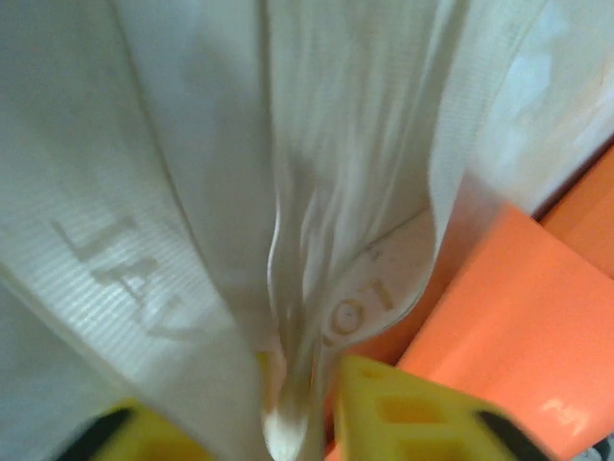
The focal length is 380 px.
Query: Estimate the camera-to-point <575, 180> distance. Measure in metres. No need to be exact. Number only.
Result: 0.15
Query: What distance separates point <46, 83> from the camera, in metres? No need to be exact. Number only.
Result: 0.04
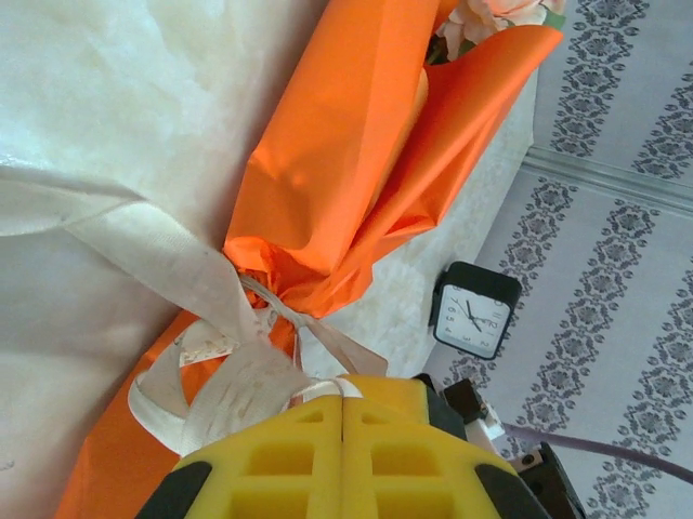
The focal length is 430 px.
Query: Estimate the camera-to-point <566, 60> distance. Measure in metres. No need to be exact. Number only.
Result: 0.57
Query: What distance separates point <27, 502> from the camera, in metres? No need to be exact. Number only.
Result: 0.16
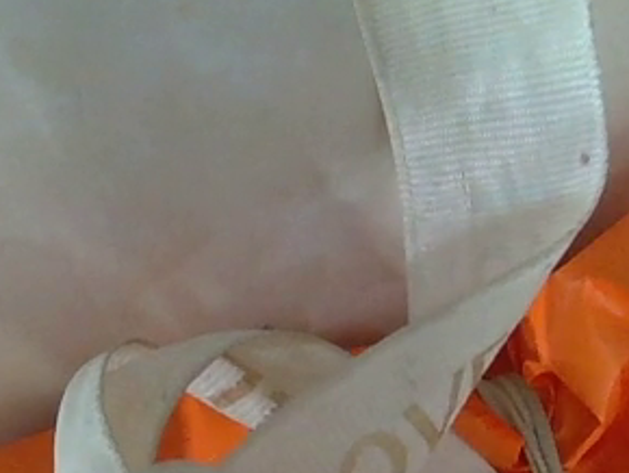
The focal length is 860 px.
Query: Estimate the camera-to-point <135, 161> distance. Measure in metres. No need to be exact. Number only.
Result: 0.10
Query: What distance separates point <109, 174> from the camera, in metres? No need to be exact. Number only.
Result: 0.10
